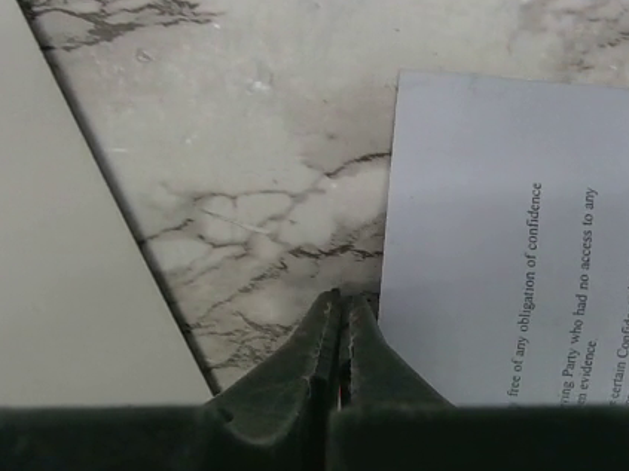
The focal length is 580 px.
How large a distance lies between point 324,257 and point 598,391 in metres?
0.081

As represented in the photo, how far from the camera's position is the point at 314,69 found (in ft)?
0.456

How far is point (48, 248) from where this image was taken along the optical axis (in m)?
0.154

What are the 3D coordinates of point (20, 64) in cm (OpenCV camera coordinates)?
(-7.0, -4.1, 14.4)

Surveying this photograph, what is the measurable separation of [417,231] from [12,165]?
10.1 centimetres

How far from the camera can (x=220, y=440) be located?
0.132 feet

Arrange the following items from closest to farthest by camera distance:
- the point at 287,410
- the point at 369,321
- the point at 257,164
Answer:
the point at 287,410
the point at 369,321
the point at 257,164

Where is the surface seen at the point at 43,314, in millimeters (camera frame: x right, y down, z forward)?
(-70, 20, 158)

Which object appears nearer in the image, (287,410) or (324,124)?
(287,410)

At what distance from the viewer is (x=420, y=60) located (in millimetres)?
136

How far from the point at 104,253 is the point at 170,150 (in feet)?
0.103

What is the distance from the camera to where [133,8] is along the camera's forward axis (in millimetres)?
141

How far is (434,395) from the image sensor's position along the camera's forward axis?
0.085 m

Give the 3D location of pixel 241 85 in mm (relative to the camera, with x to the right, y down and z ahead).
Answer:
(-17, -36, 142)

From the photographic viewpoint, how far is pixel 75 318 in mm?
157

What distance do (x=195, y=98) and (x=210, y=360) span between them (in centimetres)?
6.8

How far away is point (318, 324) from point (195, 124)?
2.34 inches

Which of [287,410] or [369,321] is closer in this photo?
[287,410]

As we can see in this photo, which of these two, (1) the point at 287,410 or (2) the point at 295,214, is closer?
(1) the point at 287,410

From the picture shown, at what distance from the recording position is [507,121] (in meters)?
0.136

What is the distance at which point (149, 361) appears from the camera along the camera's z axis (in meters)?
0.158

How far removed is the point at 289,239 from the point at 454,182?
4.4 cm

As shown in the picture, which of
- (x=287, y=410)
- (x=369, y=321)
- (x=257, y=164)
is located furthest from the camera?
(x=257, y=164)
